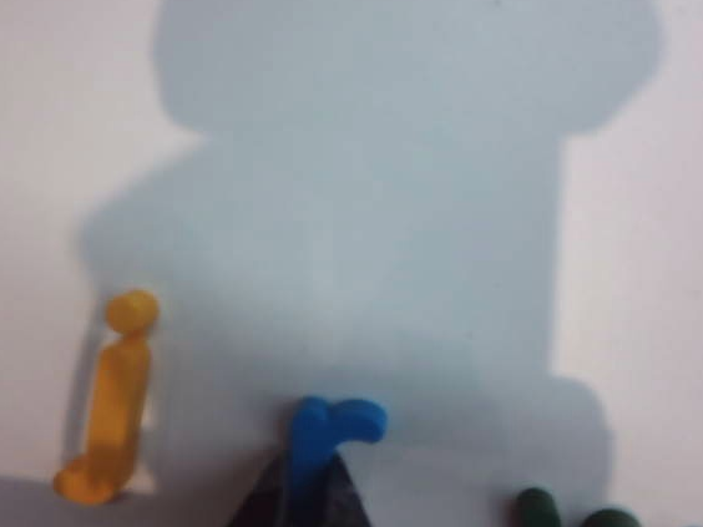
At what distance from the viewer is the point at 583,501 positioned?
0.096 meters

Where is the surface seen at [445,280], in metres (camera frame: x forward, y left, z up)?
(0.095, -0.016, -0.003)

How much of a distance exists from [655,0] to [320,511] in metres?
0.098

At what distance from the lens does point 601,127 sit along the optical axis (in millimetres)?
87

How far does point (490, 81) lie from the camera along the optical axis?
8.9cm

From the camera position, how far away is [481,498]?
9.9 centimetres

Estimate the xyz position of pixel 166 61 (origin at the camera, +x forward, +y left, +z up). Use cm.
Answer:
(9.7, 3.2, 3.5)

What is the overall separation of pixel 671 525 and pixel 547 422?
1.03 inches

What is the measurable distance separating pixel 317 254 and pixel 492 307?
3.1cm

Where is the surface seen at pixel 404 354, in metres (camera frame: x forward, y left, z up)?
(0.098, -0.009, -0.016)

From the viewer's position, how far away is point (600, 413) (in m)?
0.094

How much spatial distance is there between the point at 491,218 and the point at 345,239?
2.4 centimetres

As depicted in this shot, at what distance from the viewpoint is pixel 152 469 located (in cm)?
10.8

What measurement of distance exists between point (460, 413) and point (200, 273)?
52 millimetres

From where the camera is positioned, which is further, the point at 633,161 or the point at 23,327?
the point at 23,327

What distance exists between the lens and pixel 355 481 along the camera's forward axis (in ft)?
0.336

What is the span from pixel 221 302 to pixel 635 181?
7.2cm

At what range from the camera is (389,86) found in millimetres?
92

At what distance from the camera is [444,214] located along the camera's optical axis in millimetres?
93
